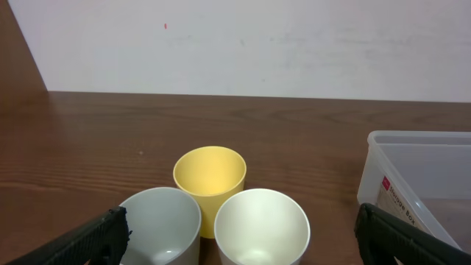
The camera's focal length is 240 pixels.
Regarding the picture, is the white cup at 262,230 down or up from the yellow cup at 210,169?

down

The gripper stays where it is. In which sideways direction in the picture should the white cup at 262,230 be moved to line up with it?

left

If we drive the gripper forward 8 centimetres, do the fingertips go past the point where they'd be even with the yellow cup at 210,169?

no

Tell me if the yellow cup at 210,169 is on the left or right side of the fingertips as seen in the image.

left

